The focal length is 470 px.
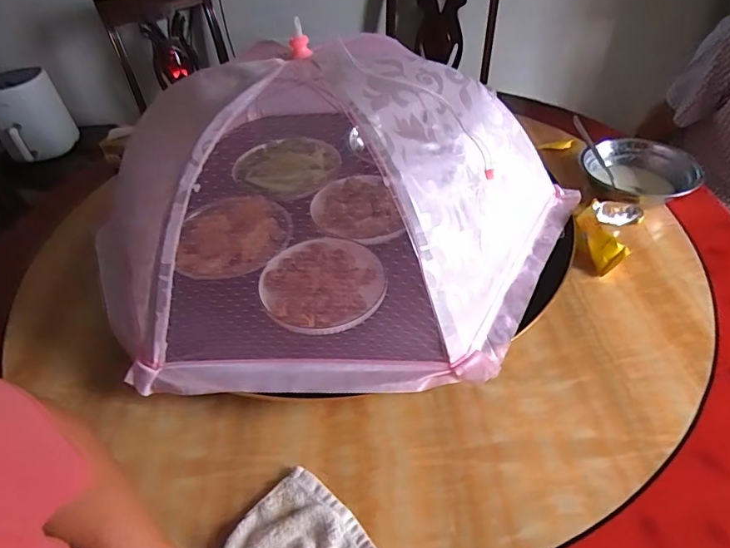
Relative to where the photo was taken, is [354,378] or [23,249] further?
[23,249]

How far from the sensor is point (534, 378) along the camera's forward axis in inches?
23.78

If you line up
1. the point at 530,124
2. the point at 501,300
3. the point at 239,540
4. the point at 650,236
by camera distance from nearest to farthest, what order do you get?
1. the point at 239,540
2. the point at 501,300
3. the point at 650,236
4. the point at 530,124

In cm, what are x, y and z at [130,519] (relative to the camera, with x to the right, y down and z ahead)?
(-19.5, 20.3, 38.3)

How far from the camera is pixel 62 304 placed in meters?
0.732

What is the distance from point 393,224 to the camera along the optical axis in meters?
0.742

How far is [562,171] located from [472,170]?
437mm

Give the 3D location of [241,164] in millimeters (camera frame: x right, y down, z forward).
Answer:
(-222, -198, 834)

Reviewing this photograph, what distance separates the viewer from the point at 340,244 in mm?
675

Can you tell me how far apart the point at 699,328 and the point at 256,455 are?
59.2 centimetres

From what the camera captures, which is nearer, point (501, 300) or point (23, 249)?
point (501, 300)

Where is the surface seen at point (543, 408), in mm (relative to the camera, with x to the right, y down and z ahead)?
(211, 160, 574)

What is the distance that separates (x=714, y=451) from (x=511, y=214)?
13.77 inches

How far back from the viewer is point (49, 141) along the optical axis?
1661mm

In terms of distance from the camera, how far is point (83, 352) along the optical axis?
2.196ft

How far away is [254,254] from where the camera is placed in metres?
0.711

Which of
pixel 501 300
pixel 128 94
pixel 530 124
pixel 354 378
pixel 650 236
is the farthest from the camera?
pixel 128 94

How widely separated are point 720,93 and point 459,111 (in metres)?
0.625

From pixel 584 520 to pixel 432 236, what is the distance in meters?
0.327

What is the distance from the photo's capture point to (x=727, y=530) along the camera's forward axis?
1.553 feet

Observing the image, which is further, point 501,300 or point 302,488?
point 501,300

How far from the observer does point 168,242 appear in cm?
54.6

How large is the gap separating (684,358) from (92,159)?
1891 millimetres
